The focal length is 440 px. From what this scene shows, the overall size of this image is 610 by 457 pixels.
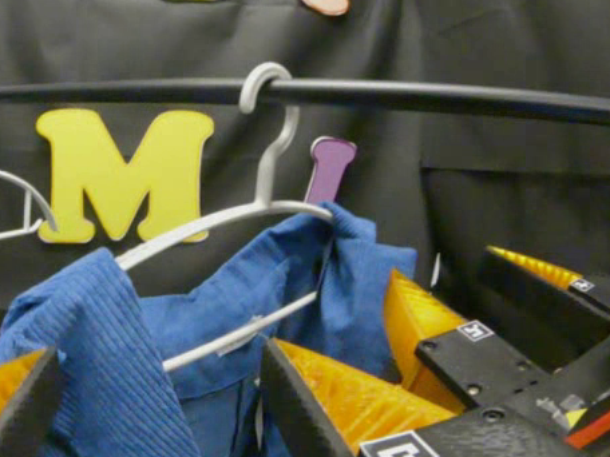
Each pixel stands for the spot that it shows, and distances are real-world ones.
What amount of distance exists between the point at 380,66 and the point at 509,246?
0.496 metres

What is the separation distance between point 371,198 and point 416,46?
41.3 centimetres

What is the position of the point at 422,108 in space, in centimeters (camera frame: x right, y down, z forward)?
(6.0, -6.1, 19.6)

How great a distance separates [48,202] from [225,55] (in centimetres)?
45.5

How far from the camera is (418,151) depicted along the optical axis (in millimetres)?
924

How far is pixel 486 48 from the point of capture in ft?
2.445

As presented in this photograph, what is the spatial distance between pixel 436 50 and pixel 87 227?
844mm

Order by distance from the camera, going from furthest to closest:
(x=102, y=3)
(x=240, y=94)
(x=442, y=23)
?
(x=442, y=23)
(x=102, y=3)
(x=240, y=94)

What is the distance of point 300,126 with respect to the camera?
796 millimetres

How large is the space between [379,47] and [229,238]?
553mm

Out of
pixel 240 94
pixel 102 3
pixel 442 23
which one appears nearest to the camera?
pixel 240 94

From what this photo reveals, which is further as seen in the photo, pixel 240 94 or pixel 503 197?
pixel 503 197

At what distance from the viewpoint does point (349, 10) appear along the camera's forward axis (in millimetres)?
813

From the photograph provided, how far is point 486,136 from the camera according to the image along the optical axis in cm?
78.4

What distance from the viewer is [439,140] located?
88.8 centimetres

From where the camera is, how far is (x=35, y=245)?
649 mm

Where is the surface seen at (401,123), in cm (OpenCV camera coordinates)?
(22.0, -24.3, 89.2)

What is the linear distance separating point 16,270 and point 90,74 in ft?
1.440

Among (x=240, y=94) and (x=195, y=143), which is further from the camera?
(x=195, y=143)

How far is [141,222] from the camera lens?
2.369 feet

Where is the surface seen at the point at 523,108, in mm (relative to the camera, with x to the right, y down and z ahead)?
(112, -58, 185)

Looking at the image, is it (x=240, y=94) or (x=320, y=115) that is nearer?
(x=240, y=94)

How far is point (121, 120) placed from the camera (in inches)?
26.22
